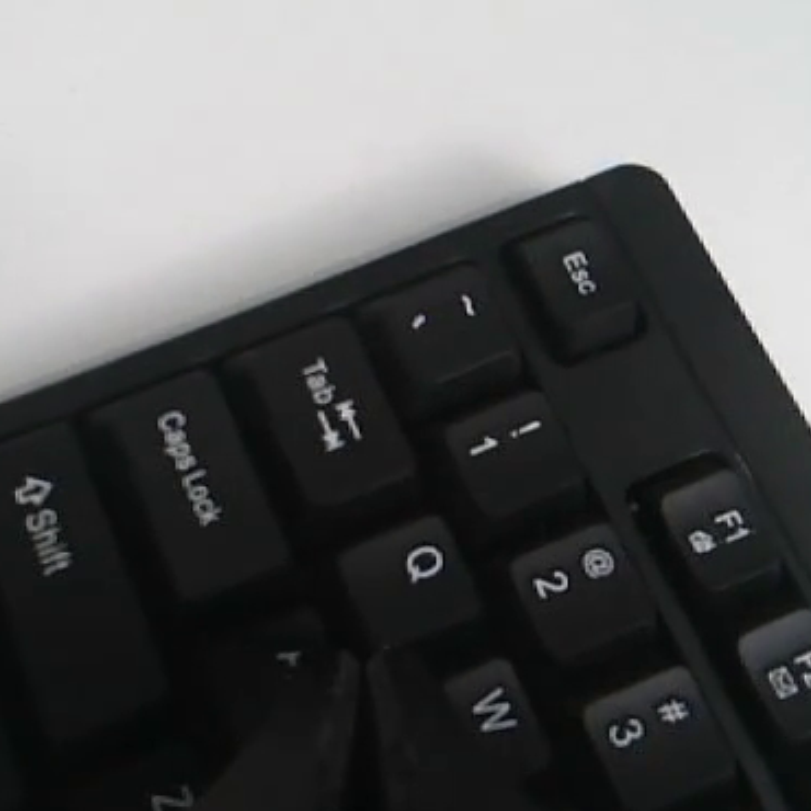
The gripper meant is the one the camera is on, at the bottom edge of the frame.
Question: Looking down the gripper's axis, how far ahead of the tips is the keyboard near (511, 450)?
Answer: about 27 mm

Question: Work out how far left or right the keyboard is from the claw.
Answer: 19 mm right

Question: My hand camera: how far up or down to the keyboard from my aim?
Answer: 30 mm up

